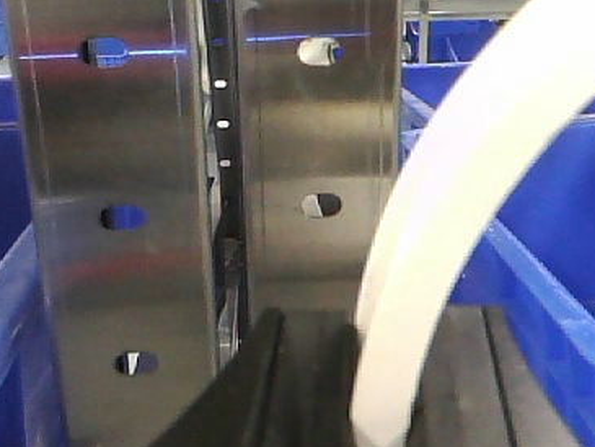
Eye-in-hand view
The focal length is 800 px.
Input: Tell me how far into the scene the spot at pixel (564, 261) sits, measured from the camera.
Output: About 0.663 meters.
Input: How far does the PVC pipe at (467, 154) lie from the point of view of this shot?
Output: Roughly 0.090 meters.
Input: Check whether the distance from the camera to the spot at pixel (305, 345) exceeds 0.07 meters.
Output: Yes.
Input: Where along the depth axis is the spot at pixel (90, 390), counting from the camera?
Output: 0.277 meters from the camera.
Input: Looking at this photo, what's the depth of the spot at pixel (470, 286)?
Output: Roughly 0.309 meters from the viewpoint.
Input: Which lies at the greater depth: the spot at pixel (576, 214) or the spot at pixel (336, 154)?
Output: Farther: the spot at pixel (576, 214)
